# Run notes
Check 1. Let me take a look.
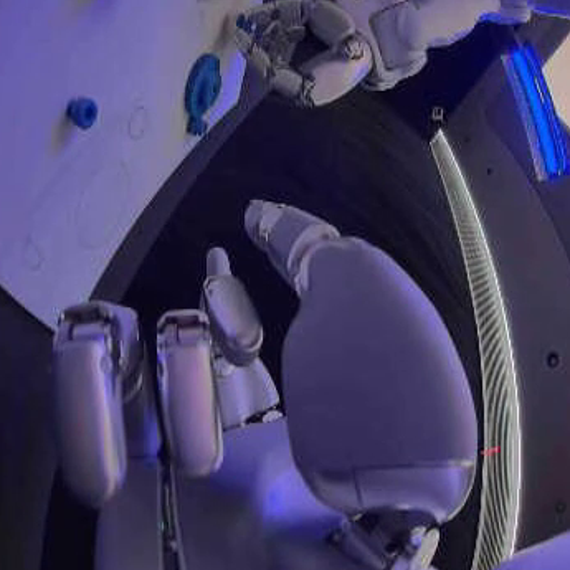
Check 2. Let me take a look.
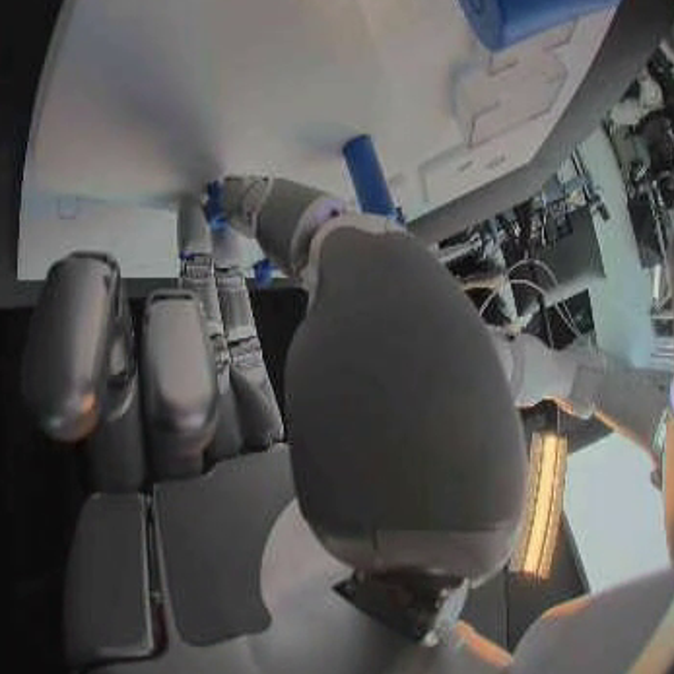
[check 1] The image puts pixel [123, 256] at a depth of 22.6 cm.
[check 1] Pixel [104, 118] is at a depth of 10.9 cm.
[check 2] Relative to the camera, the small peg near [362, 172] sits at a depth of 11.8 cm.
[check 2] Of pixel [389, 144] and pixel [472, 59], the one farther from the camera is pixel [389, 144].
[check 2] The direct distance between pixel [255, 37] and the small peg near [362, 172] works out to 7.3 cm.
